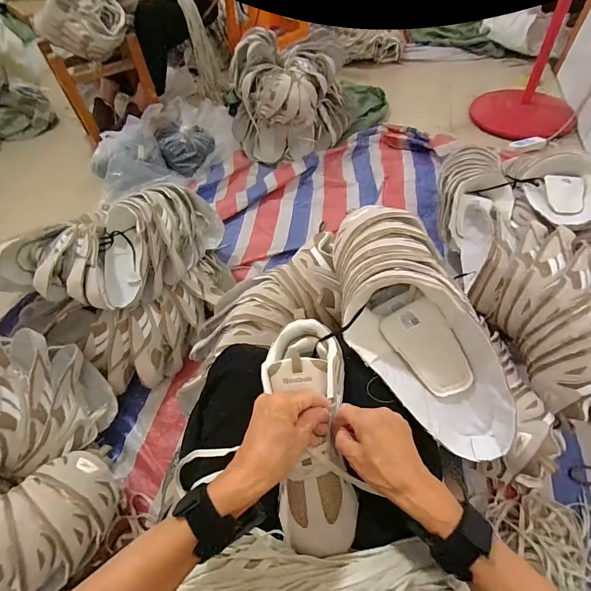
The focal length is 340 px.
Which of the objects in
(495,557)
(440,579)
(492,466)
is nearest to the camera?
(495,557)

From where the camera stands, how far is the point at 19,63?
67.44 inches

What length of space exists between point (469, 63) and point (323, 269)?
1631mm

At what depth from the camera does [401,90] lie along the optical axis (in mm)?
1496

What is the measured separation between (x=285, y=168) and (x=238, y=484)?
3.647 feet

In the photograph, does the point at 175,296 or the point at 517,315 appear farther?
the point at 175,296

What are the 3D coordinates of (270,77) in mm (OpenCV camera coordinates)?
(-86, -740, 1146)

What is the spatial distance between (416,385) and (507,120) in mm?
1295

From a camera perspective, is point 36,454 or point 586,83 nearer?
point 36,454

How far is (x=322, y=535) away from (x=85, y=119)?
152.2 cm

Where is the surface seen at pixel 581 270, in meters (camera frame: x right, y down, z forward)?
(0.491, -0.043, 0.577)

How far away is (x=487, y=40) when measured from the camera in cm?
162.0

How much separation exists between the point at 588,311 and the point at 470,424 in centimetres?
28.1

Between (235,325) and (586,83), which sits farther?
(586,83)

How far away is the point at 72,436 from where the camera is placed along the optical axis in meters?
0.625

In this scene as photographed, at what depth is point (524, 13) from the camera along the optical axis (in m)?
1.516

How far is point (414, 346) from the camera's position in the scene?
0.479 meters

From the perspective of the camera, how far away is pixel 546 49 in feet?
3.817

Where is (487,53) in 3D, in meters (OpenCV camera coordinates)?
(0.916, -1.156, 1.611)

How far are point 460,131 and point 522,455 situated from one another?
127.3 cm

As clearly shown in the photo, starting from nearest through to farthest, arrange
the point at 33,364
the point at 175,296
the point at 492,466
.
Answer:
1. the point at 492,466
2. the point at 33,364
3. the point at 175,296

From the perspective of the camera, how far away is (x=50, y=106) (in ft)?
5.436

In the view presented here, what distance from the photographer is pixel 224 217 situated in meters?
1.106
